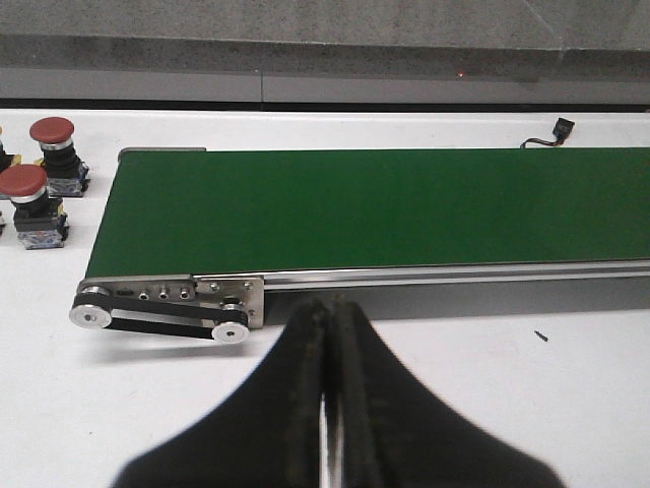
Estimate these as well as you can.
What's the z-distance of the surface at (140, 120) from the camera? 62.0 centimetres.
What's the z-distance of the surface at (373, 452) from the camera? 5.6 centimetres.
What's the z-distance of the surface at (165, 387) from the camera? 38.3 centimetres.
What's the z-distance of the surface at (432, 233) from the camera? 42.0 centimetres.
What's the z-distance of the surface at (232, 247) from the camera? 39.3 centimetres.
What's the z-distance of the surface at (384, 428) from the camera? 6.3 centimetres.
